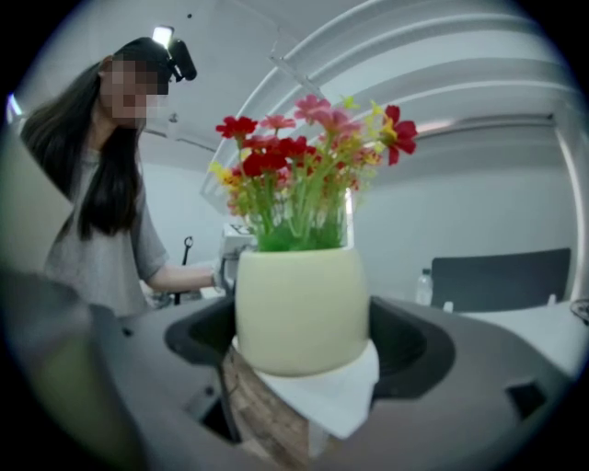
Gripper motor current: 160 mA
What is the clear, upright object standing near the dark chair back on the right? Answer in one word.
Bottle
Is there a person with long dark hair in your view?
Yes, on the left.
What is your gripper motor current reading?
160 mA
Which of the pot at x=303, y=304 and the spot at pixel x=185, y=204 is at the front, depth-wise?
pot at x=303, y=304
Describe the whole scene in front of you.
A pale pot of red, pink and yellow flowers stands in the middle of the view, close to the gripper. A person with long dark hair, wearing a grey top and a cap with a device mounted on it, is on the left. Behind them is a pale room with a dark chair and a light table on the right.
